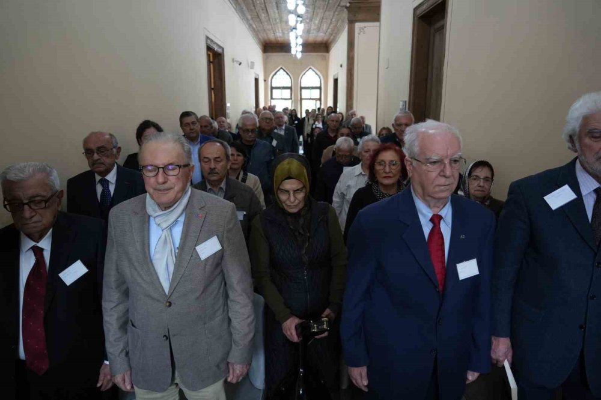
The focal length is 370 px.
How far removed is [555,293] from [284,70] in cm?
2117

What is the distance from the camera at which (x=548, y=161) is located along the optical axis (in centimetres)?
257

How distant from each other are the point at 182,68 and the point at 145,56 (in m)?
1.55

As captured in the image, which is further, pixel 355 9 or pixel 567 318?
pixel 355 9

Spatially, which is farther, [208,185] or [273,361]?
[208,185]

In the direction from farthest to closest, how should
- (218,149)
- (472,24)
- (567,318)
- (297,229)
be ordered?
(472,24)
(218,149)
(297,229)
(567,318)

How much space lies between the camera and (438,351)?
1599 millimetres

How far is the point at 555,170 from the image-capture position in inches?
65.1

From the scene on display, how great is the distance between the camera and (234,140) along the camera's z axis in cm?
639

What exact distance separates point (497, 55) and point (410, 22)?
8.73ft

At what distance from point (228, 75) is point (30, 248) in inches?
354

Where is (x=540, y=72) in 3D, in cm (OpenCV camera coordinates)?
(173, -92, 267)

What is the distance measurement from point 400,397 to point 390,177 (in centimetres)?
159

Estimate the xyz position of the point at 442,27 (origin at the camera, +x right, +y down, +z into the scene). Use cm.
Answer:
(182, -221, 476)

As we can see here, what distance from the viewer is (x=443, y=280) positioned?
159 centimetres

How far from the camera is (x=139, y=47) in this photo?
14.7ft

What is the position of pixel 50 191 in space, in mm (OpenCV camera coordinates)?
(-1214, -42, 1805)

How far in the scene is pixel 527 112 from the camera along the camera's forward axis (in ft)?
9.21

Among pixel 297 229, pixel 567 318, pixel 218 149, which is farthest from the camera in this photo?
pixel 218 149

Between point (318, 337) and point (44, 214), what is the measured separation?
5.12ft

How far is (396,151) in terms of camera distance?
9.45 ft

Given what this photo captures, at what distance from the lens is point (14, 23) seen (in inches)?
97.7
